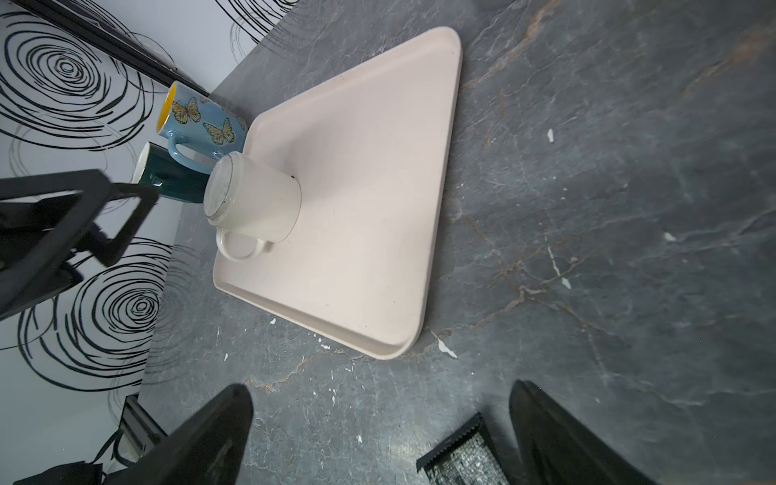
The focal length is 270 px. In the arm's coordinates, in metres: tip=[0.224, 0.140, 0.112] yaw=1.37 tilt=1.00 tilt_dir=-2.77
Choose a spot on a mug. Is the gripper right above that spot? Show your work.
Mug: at (251, 201)
Where the gripper would land: (482, 368)
Error right in the image ≈ -0.206 m
Error up in the image ≈ 0.149 m
Image right, in the arm's axes = (cos(yaw), sin(yaw)) = (cos(1.37), sin(1.37)) = (0.199, 0.980)
Image up, in the arm's axes = (-sin(yaw), cos(yaw)) = (-0.980, 0.199)
Move = error right * image right + error up * image up = -0.206 * (0.199, 0.980) + 0.149 * (-0.980, 0.199) = (-0.187, -0.172) m
New position = tip + move = (0.224, 0.140) + (-0.187, -0.172) = (0.037, -0.032) m
Distance to move = sqrt((-0.187)^2 + (-0.172)^2) = 0.254 m
Lined up (within 0.02 m)? 0.254 >= 0.02, so no
